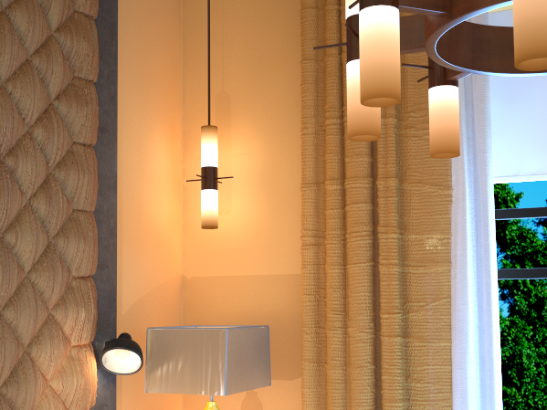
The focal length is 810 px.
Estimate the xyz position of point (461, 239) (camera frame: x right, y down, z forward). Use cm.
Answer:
(86, 16, 371)

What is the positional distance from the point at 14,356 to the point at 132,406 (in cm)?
101

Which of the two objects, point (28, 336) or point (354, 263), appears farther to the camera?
point (354, 263)

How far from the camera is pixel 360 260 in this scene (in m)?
3.82

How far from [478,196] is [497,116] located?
21.3 inches

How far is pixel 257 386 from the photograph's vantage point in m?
3.80

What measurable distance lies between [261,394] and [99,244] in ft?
3.94

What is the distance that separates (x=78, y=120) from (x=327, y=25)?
1328 mm

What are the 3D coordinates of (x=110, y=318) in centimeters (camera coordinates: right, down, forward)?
(-75, 52, 372)

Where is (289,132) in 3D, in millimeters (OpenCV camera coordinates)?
(86, -377, 4292)

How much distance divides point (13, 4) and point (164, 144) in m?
1.31

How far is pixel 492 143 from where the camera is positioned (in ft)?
13.4

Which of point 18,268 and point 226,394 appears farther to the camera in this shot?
point 226,394

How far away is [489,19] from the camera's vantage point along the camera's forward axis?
4.17 meters

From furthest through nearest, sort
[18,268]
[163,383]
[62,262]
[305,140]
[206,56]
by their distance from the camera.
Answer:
1. [206,56]
2. [305,140]
3. [163,383]
4. [62,262]
5. [18,268]

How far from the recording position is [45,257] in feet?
10.8

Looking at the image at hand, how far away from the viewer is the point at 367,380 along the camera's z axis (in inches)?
148

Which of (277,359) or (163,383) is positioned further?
(277,359)

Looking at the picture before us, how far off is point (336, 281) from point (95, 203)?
3.89ft

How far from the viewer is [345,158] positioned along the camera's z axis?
393 cm

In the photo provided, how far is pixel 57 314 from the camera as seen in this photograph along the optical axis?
132 inches

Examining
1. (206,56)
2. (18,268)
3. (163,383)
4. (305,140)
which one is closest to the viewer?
(18,268)

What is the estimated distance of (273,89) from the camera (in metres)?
4.36
